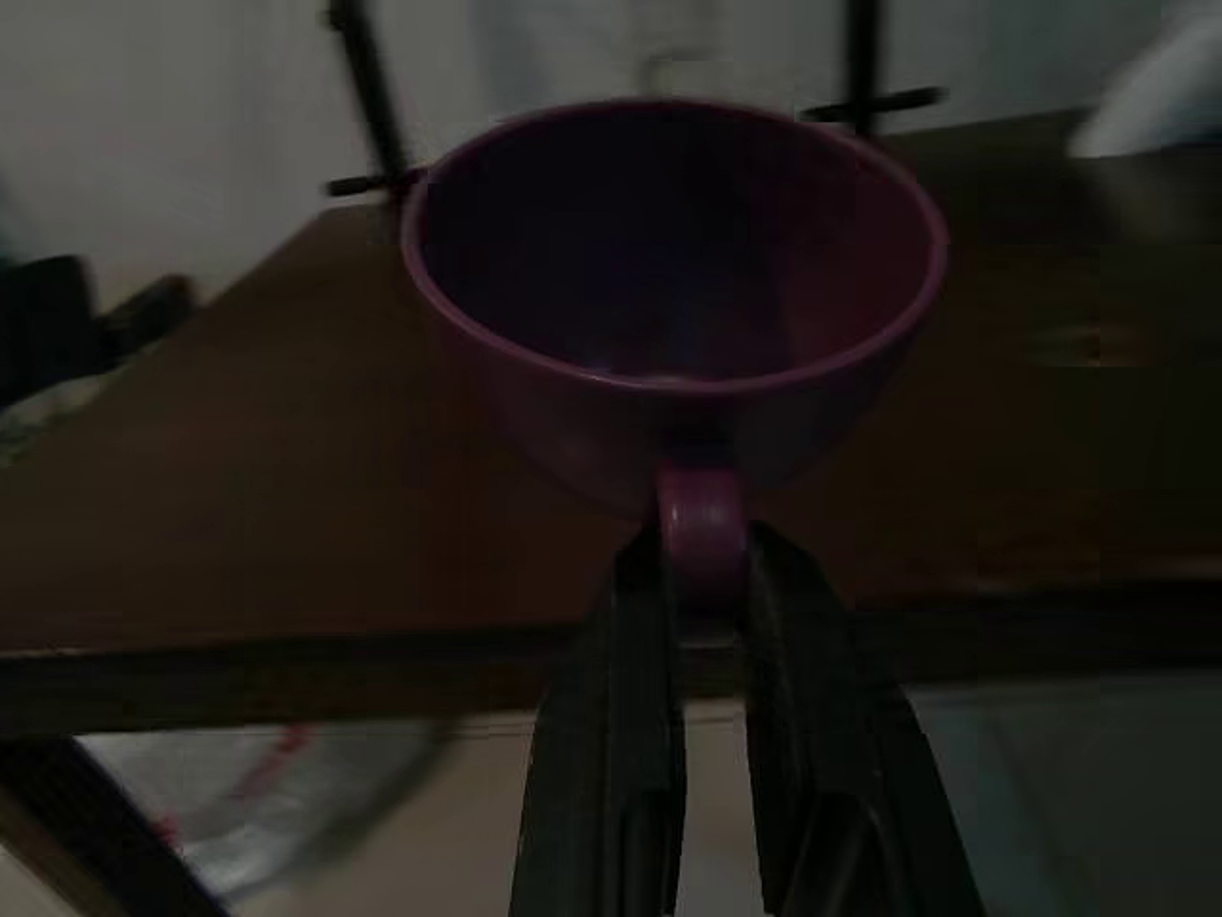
Q1. For this image, determine the depth of the cup handle seen at <701, 516>. Tell me briefly.
A1. Roughly 9.6 cm.

Q2. Width across the cup handle seen at <701, 516>, please. Tell me briefly.
A2. About 1.0 cm.

Q3. Next: overall length of the cup handle seen at <701, 516>. Tell me briefly.
A3. About 2.0 cm, I think.

Q4. Could you tell me the width of the purple cup seen at <676, 291>? Answer in a sentence.
A4. It's about 7.7 cm across.

Q5. distance camera the purple cup seen at <676, 291>
Tell me briefly.
A5. About 16.6 cm.

Q6. I want to know how far the cup handle seen at <701, 516> is from the purple cup seen at <676, 291>. Answer in a sentence.
A6. It comes to 8.2 cm.

